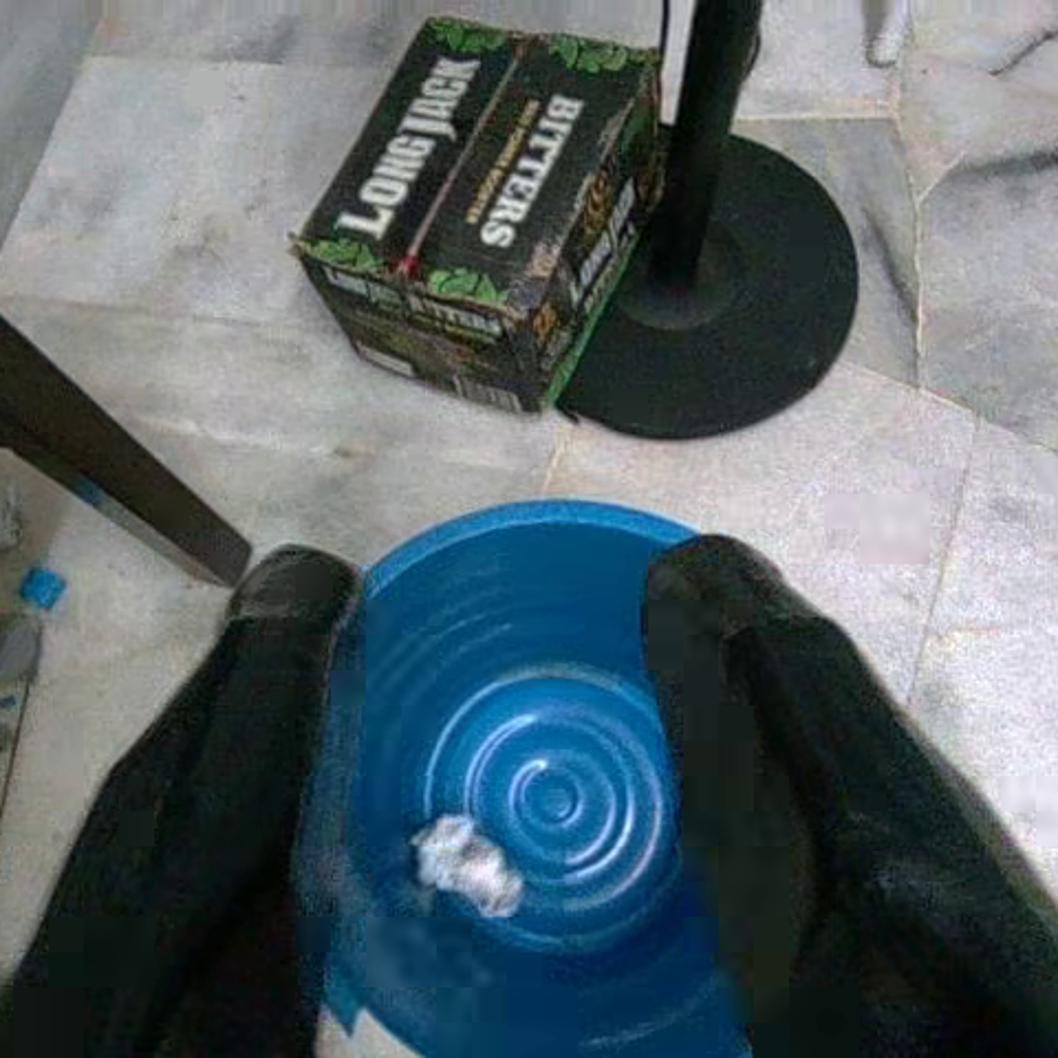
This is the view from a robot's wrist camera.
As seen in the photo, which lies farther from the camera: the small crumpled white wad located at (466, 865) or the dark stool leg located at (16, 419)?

The small crumpled white wad is further away.

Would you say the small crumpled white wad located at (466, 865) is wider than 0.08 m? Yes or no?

no

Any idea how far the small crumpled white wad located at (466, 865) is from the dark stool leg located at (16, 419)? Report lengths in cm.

I get 38.1 cm.

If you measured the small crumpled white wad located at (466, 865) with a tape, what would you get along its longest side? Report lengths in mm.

Around 79 mm long.

